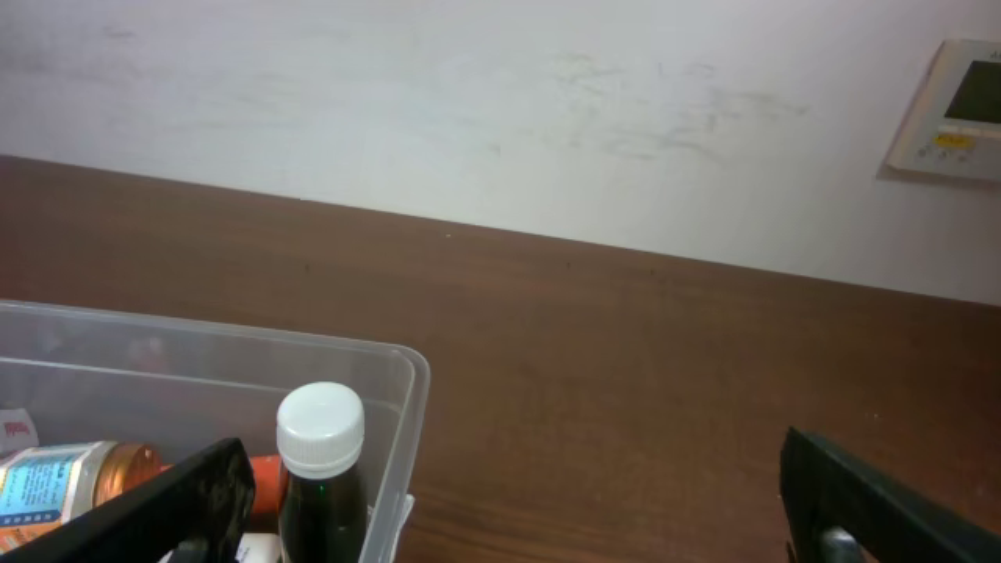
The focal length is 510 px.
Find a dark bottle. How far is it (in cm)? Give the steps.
Pixel: (321, 415)
Endpoints: (289, 473), (359, 472)
Span in the image = √((359 − 289)² + (473 − 472)²) = 70 px
True span ≈ 2.5 cm
Distance from the camera = focal length × true span ÷ span in the image = 510 × 2.5 ÷ 70 = 18.2 cm
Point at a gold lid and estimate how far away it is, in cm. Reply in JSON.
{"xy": [130, 466], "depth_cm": 21.3}
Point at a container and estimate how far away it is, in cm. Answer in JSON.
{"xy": [116, 376], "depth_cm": 25.7}
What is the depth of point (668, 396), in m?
0.385
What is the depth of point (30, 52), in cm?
60.9
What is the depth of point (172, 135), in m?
0.635
